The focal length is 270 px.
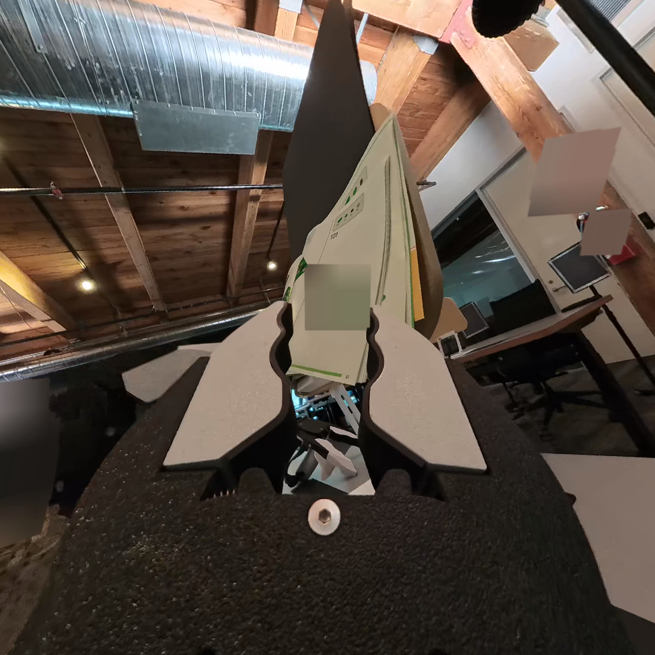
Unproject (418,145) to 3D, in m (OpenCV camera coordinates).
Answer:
(1.257, -2.512, 3.801)

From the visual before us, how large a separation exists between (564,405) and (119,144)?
168.24 inches

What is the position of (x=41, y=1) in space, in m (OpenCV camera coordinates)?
(-1.115, -1.269, 1.070)

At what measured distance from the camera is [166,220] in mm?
3312

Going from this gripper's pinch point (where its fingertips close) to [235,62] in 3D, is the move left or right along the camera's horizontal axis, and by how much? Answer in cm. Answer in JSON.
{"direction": "left", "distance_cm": 48.7}

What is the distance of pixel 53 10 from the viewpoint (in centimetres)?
109.2

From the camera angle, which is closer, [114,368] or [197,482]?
[197,482]

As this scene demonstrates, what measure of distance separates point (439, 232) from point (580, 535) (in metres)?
4.58

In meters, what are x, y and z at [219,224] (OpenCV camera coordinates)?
(-1.457, -1.393, 3.709)

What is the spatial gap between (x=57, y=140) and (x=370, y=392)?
3.32 meters

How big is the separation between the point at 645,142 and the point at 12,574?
3819mm

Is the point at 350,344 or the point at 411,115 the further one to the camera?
the point at 411,115

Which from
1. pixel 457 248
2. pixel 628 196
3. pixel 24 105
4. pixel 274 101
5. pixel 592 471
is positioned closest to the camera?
pixel 592 471

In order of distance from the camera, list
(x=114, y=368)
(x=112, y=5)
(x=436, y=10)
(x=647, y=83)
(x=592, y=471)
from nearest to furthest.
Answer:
1. (x=114, y=368)
2. (x=592, y=471)
3. (x=647, y=83)
4. (x=112, y=5)
5. (x=436, y=10)

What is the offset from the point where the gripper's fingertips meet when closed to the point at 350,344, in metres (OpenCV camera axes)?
(0.017, 0.022, 0.060)

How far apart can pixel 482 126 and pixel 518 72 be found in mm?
1681

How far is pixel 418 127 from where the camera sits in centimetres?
351.3

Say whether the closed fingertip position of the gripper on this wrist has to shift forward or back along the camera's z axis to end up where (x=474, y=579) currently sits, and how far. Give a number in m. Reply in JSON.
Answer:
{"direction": "back", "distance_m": 0.101}

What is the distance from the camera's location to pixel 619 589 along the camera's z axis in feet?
0.45

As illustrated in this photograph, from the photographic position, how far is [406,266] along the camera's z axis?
0.595 ft

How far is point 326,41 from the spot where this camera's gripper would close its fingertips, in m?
0.40

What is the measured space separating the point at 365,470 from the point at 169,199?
3587mm

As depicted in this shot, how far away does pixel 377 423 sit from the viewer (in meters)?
0.07

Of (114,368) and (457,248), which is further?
(457,248)

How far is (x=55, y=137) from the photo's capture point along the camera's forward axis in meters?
2.13

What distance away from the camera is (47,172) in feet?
7.66

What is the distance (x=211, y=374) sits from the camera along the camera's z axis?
3.34 inches
